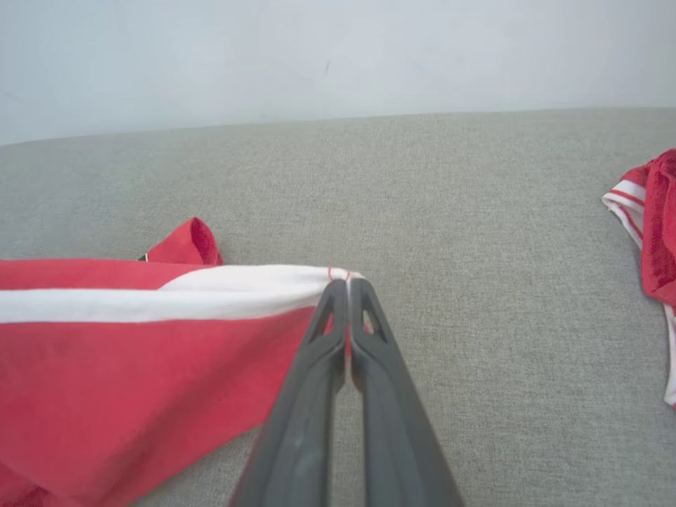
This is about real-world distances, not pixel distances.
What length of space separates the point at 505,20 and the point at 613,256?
0.358m

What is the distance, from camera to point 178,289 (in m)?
0.141

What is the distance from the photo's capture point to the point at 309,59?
50.0 centimetres

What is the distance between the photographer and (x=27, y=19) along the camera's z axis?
1.691ft

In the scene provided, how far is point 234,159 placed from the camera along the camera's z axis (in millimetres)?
352

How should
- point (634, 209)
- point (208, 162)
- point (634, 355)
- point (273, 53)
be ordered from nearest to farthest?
point (634, 355)
point (634, 209)
point (208, 162)
point (273, 53)

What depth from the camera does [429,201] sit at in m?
0.269

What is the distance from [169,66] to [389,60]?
0.324 meters

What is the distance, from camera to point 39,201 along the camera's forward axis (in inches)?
13.74

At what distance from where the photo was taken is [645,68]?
42.5 cm

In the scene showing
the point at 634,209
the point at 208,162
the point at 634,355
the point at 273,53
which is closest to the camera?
the point at 634,355

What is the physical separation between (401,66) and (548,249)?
367 millimetres

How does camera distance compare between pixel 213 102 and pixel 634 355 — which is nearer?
pixel 634 355

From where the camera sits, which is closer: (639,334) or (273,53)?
(639,334)

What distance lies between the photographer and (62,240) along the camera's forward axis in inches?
11.89

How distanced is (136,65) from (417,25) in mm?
414

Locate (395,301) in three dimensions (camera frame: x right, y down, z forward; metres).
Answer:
(0.037, 0.030, 0.215)

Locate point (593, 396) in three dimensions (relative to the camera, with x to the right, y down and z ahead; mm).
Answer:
(134, 74, 164)

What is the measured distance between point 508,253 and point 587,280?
0.050m

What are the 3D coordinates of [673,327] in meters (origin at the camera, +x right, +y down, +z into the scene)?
(0.191, 0.041, 0.175)

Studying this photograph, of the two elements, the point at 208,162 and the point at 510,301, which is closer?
the point at 510,301

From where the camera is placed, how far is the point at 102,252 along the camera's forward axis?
0.932 feet

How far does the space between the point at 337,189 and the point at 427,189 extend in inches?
2.91
